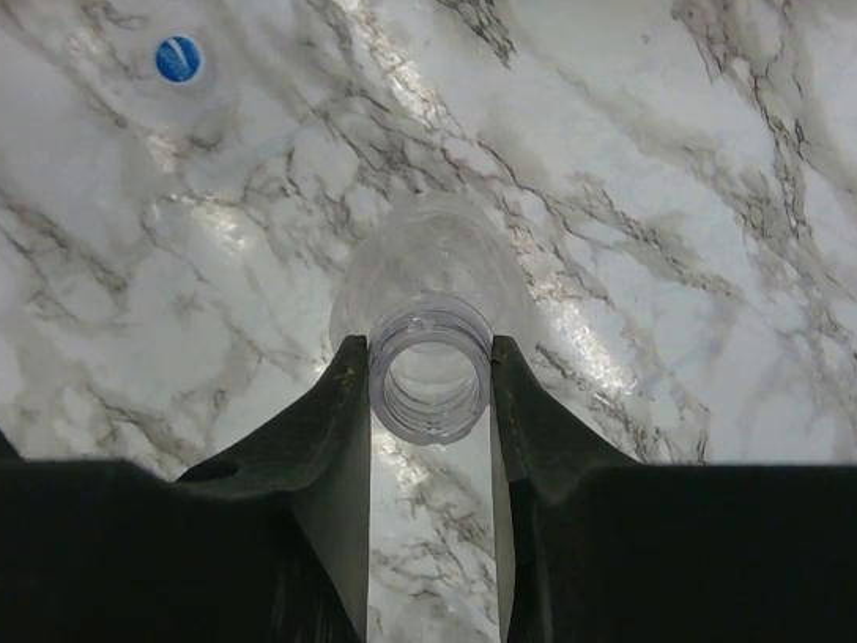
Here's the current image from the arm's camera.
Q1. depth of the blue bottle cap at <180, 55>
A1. Maybe 33cm.

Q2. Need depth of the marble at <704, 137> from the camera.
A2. It's about 37cm away.

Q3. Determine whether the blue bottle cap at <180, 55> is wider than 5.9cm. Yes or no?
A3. No.

